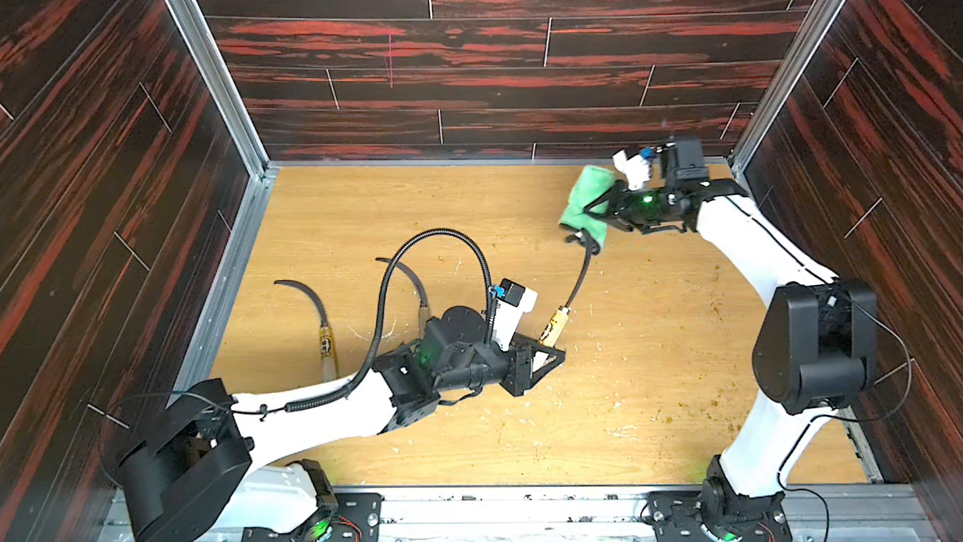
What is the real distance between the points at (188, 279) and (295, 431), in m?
0.638
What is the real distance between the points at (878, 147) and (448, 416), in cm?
84.3
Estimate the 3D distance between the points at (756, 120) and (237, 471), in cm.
118.5
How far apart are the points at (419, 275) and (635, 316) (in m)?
0.436
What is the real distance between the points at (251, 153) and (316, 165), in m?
0.157
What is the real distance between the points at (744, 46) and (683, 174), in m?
0.464
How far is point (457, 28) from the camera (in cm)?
96.0
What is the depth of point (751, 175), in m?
1.244
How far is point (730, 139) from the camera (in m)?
1.211
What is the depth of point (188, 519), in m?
0.420
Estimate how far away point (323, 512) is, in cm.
65.5
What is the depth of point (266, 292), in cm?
100.2
